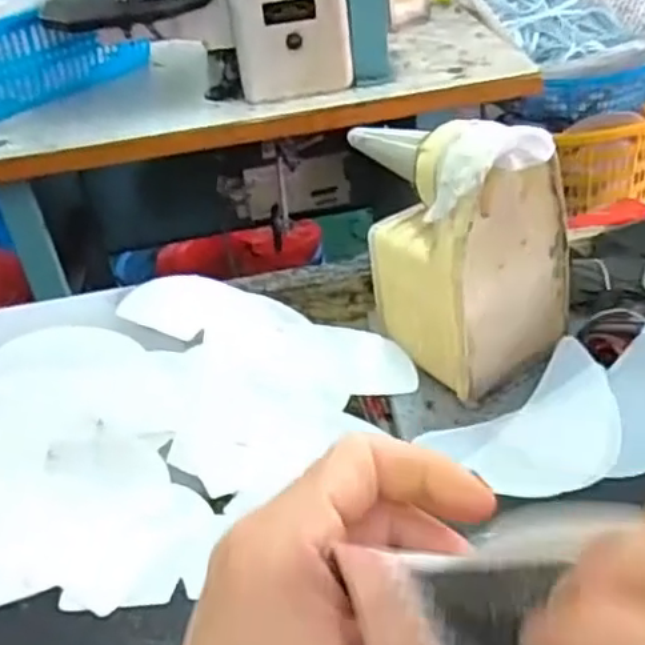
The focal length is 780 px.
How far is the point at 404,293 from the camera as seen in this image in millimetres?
621

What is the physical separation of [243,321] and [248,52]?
812 mm

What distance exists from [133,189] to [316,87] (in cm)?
68.9

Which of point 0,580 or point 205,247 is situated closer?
point 0,580

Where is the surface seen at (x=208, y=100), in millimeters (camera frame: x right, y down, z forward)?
(-210, -409, 1422)

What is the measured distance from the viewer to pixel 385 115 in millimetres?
1394

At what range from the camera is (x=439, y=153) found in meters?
0.55

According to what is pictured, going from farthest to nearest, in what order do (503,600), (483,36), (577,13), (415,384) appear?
(577,13) > (483,36) > (415,384) > (503,600)

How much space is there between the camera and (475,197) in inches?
20.73

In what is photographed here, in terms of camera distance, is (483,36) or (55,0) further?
(483,36)

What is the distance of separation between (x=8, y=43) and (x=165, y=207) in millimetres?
633

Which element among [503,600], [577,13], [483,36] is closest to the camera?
[503,600]

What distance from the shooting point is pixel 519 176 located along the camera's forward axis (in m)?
0.56

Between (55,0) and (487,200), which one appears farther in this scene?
(55,0)

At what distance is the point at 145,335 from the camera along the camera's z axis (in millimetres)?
653

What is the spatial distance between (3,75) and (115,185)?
0.46m

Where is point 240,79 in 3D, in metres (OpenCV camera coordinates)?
(-0.145, -0.431, 1.364)

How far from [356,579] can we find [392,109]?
130.9 centimetres

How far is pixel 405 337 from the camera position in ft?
2.10

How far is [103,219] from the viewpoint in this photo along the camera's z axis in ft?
6.44

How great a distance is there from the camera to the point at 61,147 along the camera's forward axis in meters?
1.30

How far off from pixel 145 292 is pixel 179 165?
126.5 centimetres

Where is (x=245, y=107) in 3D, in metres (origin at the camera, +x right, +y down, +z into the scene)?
(-0.136, -0.384, 1.376)
